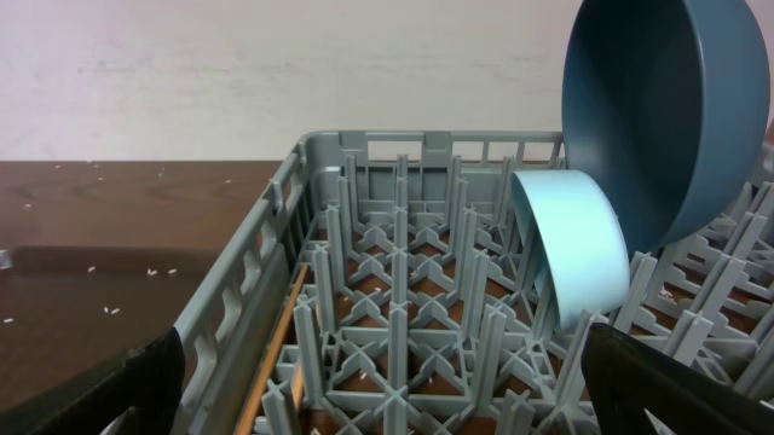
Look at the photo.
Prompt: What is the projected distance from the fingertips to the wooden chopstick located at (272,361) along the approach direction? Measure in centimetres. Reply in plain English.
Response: Approximately 13.3cm.

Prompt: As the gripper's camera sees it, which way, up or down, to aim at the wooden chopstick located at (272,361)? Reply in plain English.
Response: It has to go down to point at the wooden chopstick located at (272,361).

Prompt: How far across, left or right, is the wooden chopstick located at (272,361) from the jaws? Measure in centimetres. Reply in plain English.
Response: 7.8cm to the left or so.

